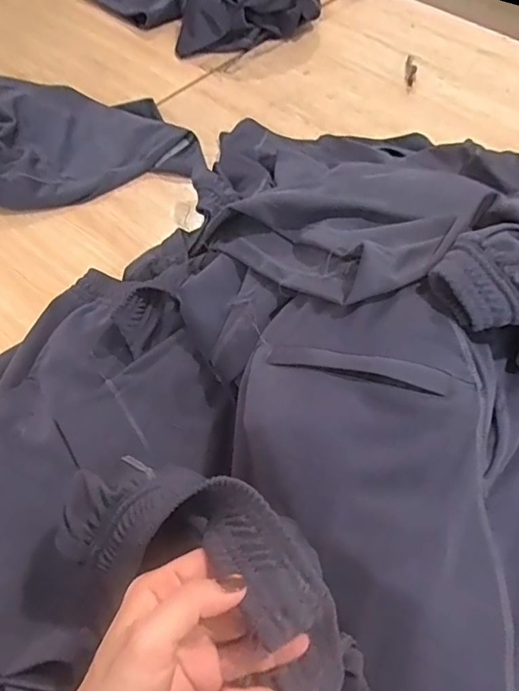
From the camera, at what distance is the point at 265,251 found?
472 mm

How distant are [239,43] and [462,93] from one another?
373 millimetres

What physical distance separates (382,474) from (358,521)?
0.116 feet

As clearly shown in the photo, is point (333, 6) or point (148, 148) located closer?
point (148, 148)

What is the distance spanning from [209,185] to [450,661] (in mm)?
515

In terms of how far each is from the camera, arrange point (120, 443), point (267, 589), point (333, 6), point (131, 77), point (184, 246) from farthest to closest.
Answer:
point (333, 6) → point (131, 77) → point (184, 246) → point (120, 443) → point (267, 589)

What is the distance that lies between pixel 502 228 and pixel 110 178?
0.514 meters

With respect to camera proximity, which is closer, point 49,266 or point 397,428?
point 397,428

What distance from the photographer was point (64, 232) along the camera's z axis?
26.46 inches

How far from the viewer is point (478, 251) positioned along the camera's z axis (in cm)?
38.5

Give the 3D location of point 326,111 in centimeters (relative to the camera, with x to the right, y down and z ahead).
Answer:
(10.2, -36.8, 86.7)

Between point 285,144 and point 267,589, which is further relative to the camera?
point 285,144

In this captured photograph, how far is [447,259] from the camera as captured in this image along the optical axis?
38.9cm

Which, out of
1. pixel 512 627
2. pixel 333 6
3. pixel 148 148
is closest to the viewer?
pixel 512 627

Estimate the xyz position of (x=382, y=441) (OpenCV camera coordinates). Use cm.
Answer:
(8.2, 6.5, 37.2)

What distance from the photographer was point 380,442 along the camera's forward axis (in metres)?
0.372

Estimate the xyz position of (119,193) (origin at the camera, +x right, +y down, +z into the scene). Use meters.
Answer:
(-0.192, -0.206, 0.717)

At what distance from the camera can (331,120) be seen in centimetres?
85.6

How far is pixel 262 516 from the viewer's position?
0.942 ft

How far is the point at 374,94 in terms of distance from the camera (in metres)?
0.891

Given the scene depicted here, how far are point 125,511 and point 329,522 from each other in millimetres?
137

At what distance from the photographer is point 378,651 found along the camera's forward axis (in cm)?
34.1

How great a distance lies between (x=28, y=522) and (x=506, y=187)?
0.562 meters
